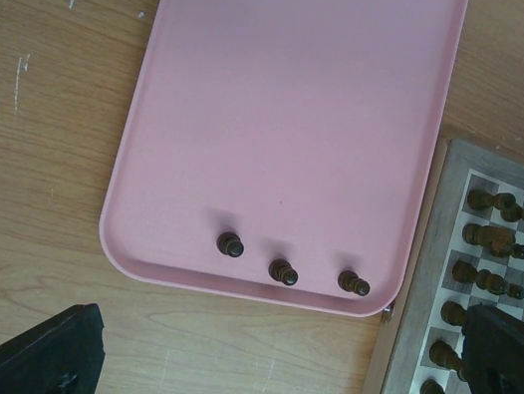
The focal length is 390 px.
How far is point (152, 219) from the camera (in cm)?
25.2
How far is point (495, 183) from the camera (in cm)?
31.2
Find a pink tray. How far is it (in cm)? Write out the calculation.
Position in the image: (285, 119)
Opposite edges: (139, 77), (435, 144)
Span in the image = √((435 − 139)² + (144 − 77)²) = 303 px
True span ≈ 22.1 cm
Distance from the camera = focal length × true span / span in the image = 390 × 22.1 / 303 = 28.4 cm
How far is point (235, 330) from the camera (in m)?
0.274
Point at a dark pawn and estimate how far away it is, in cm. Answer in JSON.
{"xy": [280, 270], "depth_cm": 26.4}
